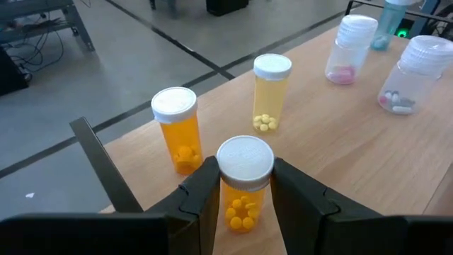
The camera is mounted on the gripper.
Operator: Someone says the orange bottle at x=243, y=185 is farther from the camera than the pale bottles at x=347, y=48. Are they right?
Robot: No
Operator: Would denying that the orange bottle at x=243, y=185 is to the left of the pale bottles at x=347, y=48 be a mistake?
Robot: Yes
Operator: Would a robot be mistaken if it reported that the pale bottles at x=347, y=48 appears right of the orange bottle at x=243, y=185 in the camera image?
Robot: No
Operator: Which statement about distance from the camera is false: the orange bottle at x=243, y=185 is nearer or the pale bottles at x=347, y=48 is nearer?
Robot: The pale bottles is nearer
